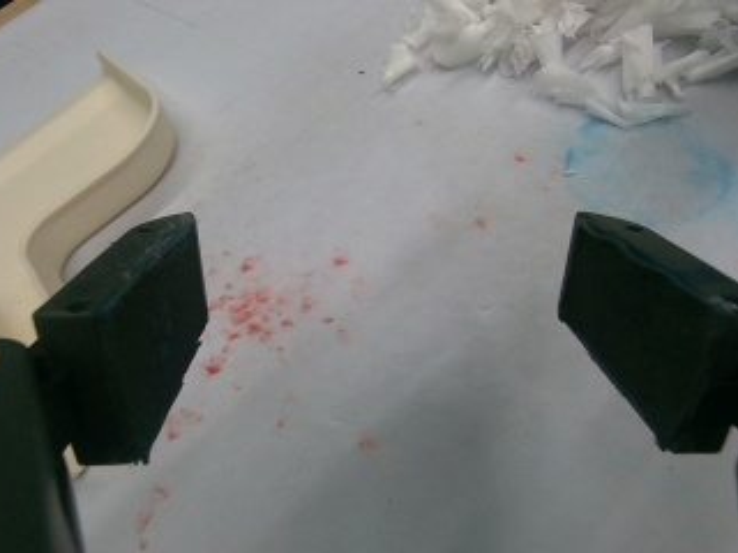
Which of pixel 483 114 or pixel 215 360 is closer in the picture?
pixel 215 360

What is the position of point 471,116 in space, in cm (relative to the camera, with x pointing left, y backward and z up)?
(-3.7, -18.3, 5.8)

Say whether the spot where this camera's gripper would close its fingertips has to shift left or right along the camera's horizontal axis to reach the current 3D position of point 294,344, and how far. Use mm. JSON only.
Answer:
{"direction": "left", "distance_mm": 25}

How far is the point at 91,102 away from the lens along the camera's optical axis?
0.798 feet

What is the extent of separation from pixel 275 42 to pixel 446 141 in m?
0.12

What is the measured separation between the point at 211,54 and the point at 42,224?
4.94 inches

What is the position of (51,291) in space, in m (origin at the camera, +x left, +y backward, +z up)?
(0.104, -0.161, -0.005)

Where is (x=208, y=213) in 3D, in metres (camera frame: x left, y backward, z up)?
(0.060, -0.187, 0.024)

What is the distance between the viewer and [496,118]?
0.18 metres

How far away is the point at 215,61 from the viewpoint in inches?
9.62

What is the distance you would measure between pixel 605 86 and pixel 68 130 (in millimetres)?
236

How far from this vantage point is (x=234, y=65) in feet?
0.78

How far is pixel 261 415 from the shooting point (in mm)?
138

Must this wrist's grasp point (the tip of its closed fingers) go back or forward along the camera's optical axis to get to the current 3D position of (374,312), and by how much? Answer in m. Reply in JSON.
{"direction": "forward", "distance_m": 0.040}

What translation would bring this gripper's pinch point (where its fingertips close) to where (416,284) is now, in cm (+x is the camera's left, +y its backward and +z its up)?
(-1.2, -4.2, -0.7)

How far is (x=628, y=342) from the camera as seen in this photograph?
85 mm

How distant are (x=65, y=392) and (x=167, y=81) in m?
0.21

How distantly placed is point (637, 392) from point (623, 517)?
42 millimetres

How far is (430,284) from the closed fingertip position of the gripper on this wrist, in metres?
0.04

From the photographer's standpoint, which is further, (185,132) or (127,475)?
(185,132)

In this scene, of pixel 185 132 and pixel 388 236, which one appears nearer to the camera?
pixel 388 236

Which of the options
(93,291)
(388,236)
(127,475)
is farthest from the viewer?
(388,236)

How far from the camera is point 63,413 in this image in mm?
71

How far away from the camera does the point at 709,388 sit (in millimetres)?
71

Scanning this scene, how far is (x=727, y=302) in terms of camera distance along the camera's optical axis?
6.9 cm

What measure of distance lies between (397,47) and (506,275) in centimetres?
12.3

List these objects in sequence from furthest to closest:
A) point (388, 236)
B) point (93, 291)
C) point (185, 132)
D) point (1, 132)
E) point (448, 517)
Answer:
point (1, 132)
point (185, 132)
point (388, 236)
point (448, 517)
point (93, 291)
